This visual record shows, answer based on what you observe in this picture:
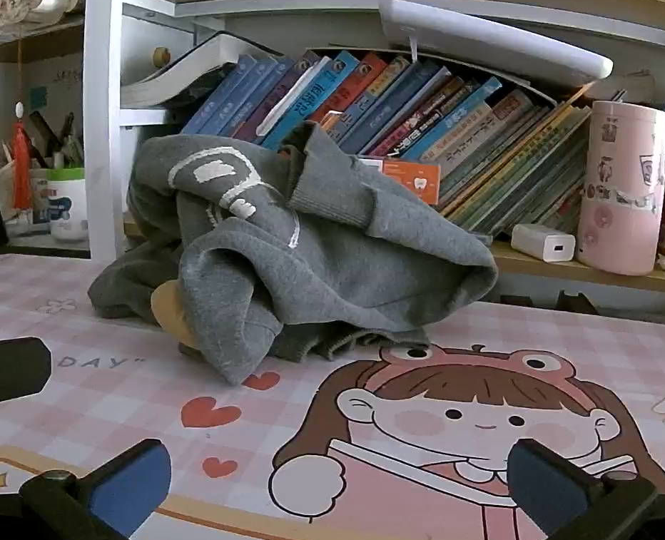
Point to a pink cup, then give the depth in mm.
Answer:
[622, 185], 432 mm

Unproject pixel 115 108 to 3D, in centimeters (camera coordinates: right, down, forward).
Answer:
(-23.4, -18.0, 52.8)

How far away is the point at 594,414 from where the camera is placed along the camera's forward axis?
0.283 m

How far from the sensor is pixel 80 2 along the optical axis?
536mm

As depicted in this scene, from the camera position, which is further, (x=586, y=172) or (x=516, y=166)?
(x=516, y=166)

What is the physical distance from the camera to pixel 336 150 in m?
0.361

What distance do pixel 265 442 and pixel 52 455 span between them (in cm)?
10.9

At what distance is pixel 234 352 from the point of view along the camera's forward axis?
0.288 m

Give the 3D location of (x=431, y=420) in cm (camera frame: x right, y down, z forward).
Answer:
(5.4, 8.1, 27.8)

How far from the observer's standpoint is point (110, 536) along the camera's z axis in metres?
0.064

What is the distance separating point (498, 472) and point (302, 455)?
0.095 metres

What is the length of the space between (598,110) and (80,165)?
67.4cm

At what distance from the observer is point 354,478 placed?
229mm

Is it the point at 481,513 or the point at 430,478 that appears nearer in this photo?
the point at 481,513

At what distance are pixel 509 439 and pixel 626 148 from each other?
313 mm

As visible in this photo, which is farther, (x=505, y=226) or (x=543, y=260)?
(x=505, y=226)

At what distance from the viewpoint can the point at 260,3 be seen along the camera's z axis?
580 millimetres

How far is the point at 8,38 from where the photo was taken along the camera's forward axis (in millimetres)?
590
